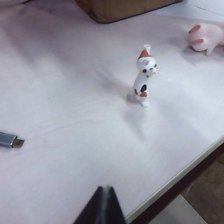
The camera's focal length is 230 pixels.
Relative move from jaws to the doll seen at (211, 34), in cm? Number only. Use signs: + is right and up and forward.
[+11.2, +0.9, +23.9]
